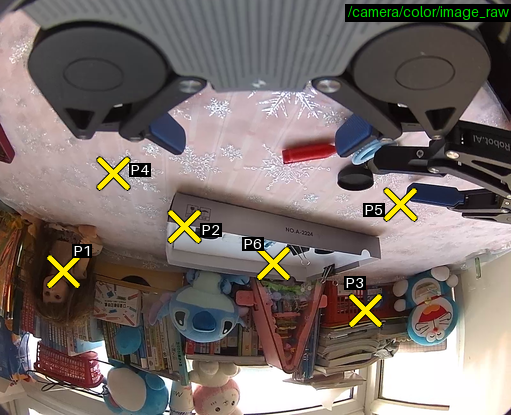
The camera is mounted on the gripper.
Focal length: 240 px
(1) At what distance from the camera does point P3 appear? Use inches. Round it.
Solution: about 25 inches
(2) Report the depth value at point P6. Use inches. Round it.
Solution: about 19 inches
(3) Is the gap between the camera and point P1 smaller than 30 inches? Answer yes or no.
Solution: yes
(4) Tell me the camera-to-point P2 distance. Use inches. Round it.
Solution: about 13 inches
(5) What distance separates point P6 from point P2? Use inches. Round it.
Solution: about 9 inches
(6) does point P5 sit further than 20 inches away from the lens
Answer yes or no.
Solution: no
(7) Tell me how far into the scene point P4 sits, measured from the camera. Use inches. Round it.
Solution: about 9 inches
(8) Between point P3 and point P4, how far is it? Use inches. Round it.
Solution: about 28 inches
